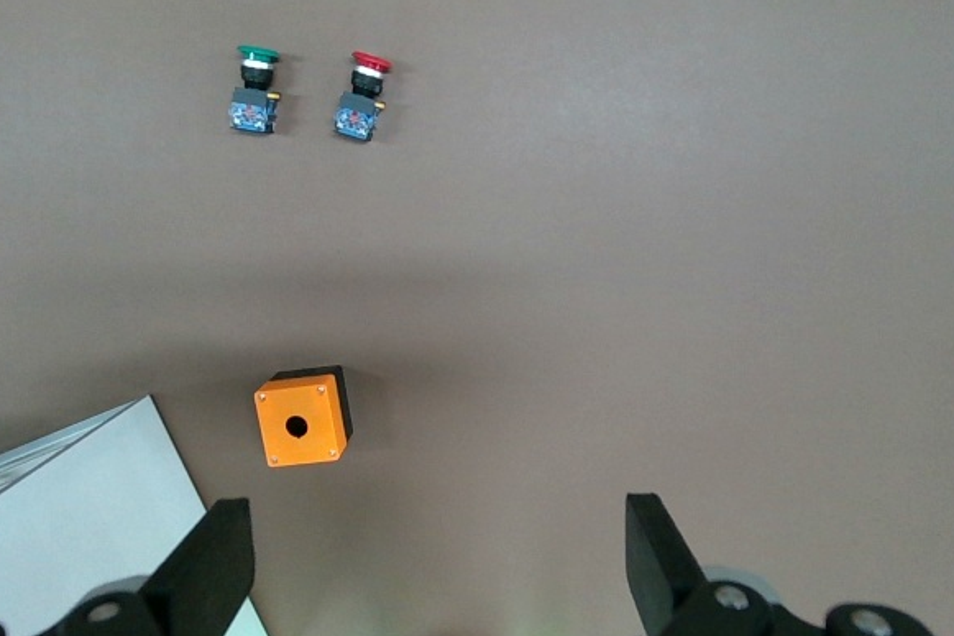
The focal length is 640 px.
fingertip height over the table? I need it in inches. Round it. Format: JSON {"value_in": 19}
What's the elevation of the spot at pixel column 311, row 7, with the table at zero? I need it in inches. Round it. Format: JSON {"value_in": 0}
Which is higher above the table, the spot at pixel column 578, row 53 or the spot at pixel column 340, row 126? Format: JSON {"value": "spot at pixel column 340, row 126"}
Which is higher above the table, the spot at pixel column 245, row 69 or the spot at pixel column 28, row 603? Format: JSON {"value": "spot at pixel column 28, row 603"}
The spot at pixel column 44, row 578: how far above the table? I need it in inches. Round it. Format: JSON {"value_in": 9}
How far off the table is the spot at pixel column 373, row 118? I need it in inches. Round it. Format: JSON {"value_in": 1}
